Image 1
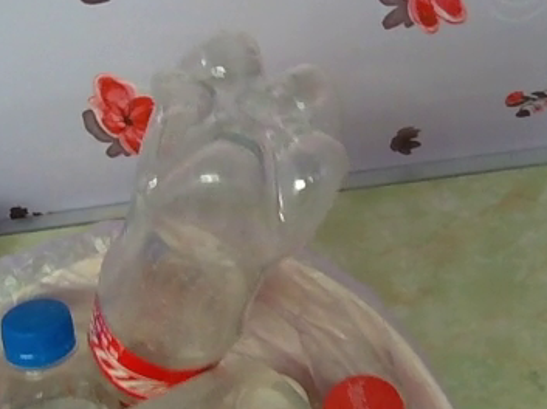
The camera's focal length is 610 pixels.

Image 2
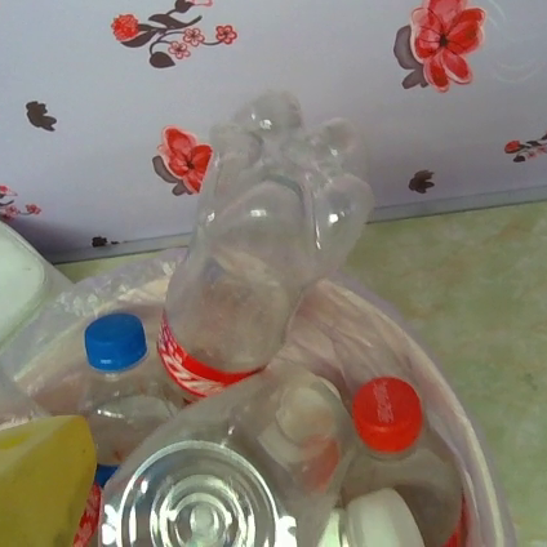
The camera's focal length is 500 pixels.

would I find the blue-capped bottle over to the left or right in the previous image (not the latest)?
left
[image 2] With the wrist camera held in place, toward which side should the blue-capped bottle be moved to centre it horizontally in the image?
right
